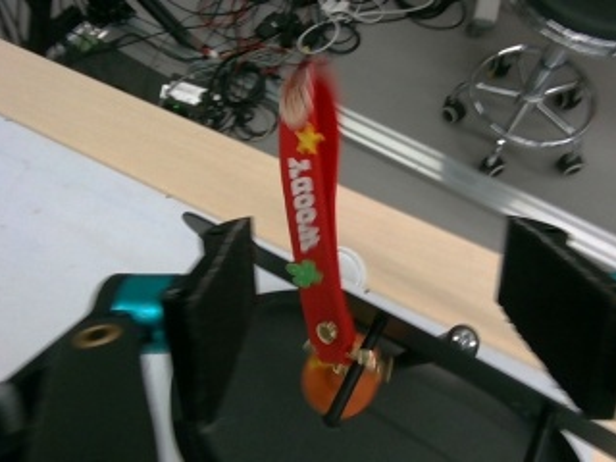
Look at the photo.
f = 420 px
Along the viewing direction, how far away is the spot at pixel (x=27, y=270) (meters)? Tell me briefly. Close to 0.373 meters.
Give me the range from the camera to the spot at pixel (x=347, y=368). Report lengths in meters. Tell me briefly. Around 0.145 meters.
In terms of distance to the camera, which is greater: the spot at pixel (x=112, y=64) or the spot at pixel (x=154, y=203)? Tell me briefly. Farther: the spot at pixel (x=112, y=64)
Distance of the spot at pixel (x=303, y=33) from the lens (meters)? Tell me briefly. The depth is 1.295 meters.
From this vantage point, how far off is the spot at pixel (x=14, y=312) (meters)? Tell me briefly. I'd estimate 0.359 meters.
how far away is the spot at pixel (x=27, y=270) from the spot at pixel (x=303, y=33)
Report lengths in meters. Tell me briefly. That's roughly 1.148 meters.
